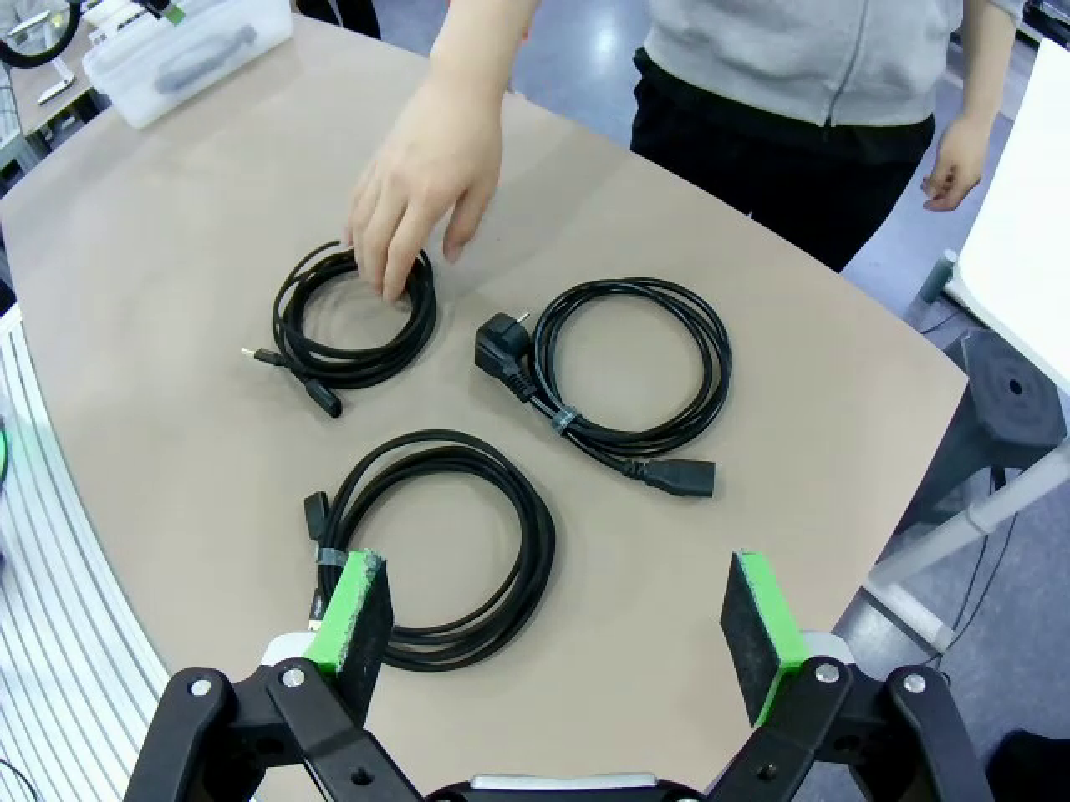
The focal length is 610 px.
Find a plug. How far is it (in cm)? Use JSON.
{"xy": [504, 341], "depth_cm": 42.1}
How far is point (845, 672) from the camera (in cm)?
9.0
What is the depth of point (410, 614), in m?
0.368
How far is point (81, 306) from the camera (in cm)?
52.3
